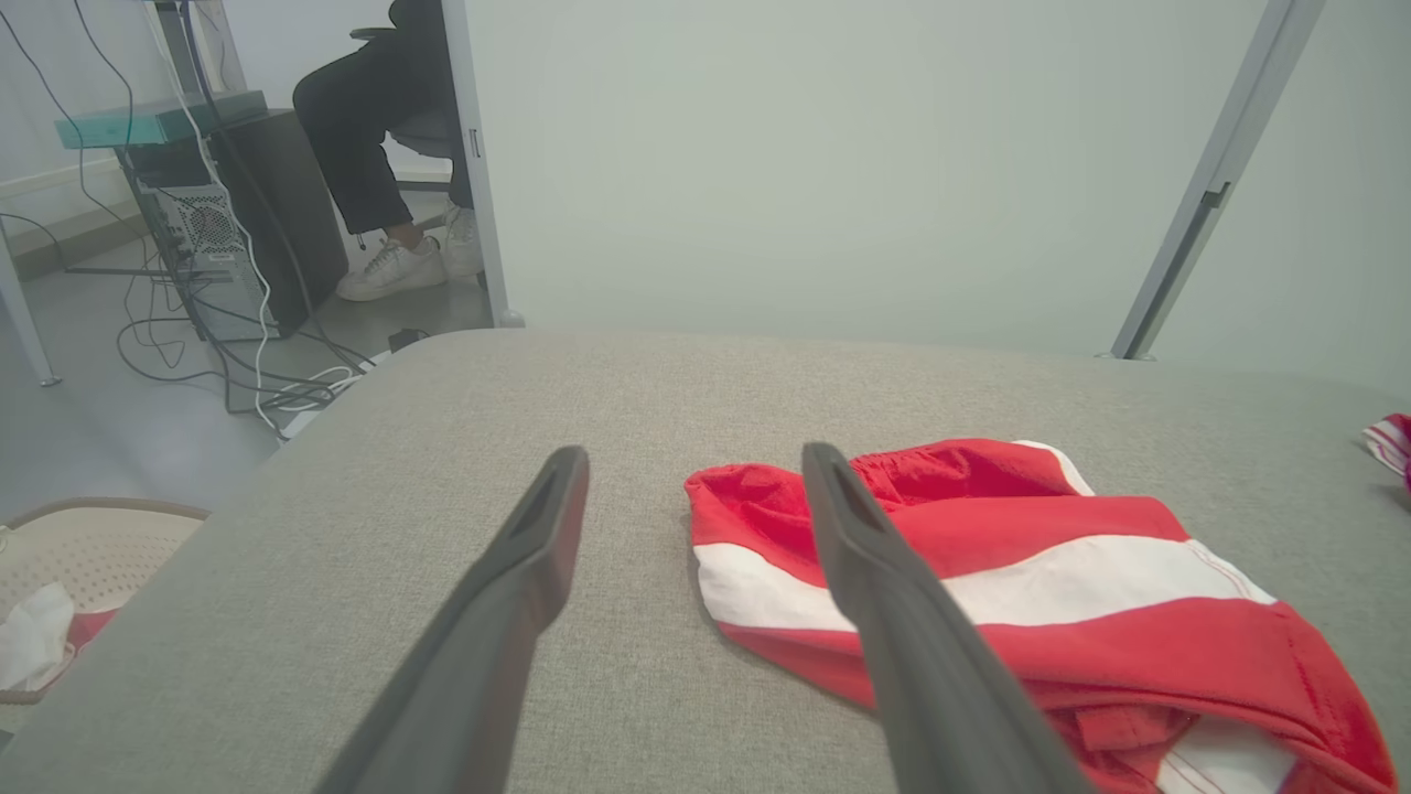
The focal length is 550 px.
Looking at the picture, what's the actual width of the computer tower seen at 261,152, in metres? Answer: roughly 0.421m
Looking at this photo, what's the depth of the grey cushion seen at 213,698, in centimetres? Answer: About 23.0cm.
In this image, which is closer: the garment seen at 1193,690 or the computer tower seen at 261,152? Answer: The garment is nearer.
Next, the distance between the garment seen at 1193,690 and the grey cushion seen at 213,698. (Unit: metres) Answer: roughly 0.396m
